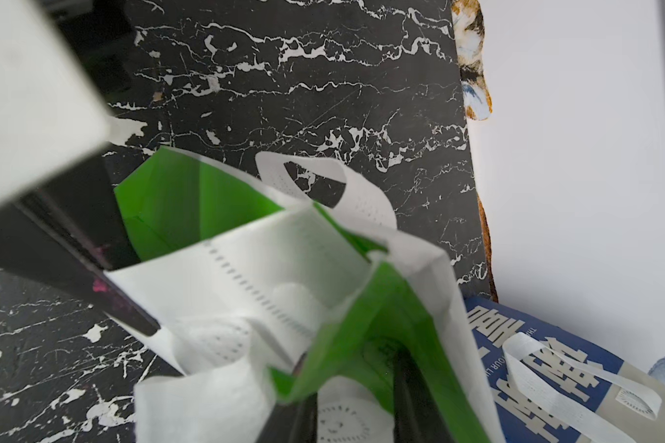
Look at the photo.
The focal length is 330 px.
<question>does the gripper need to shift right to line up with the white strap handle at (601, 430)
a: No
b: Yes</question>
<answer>b: Yes</answer>
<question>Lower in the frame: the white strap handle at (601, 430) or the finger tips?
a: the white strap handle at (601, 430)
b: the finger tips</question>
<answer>a: the white strap handle at (601, 430)</answer>
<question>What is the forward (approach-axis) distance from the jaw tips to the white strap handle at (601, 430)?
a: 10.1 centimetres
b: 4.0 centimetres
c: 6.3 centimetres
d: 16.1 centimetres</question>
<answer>a: 10.1 centimetres</answer>
